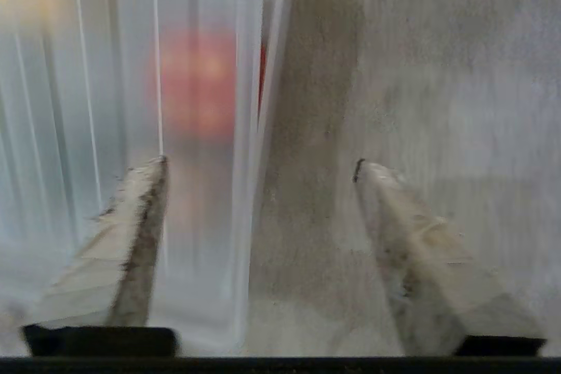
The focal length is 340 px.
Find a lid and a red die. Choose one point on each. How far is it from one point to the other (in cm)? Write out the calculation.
Lid: at (56, 129), depth ≈ 25.3 cm
Red die: at (198, 78), depth ≈ 21.0 cm
Difference across the image ≈ 11.5 cm
Depth difference = 25.3 - 21.0 = 4.3 cm
Straight-line distance = sqrt(difference across the image^2 + depth difference^2) = sqrt(11.5^2 + 4.3^2) = 12.3 cm
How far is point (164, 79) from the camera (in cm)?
21.6
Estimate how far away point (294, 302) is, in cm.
23.8
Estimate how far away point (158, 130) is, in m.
0.229
